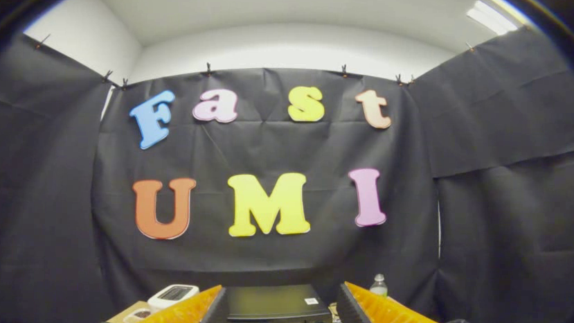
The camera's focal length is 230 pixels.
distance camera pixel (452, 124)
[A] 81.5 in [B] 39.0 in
B
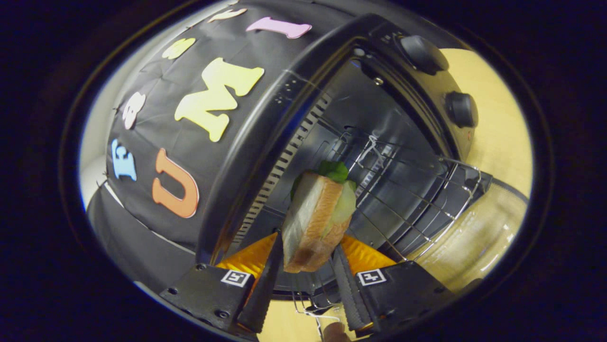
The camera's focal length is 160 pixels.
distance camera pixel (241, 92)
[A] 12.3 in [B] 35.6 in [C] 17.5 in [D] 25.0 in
C
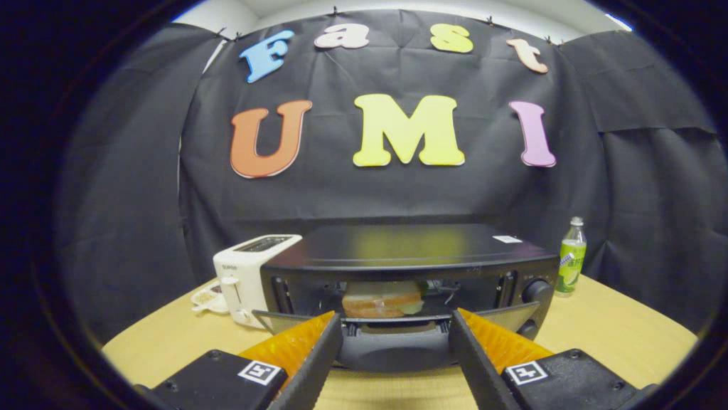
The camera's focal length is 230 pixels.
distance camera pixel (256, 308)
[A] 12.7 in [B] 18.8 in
A
